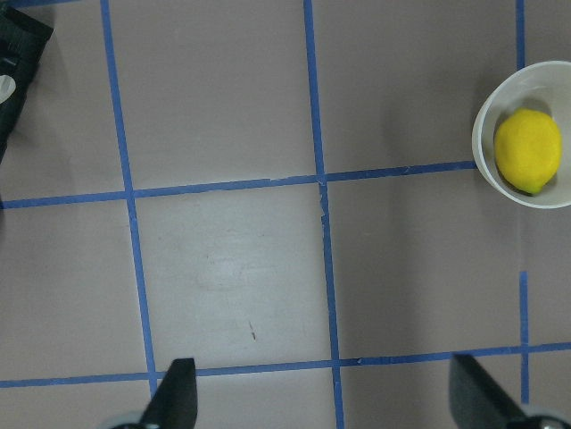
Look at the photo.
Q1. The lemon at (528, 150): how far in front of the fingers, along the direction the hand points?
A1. 29.3 centimetres

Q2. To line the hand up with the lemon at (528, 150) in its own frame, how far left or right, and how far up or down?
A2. 24.1 centimetres right, then 9.5 centimetres up

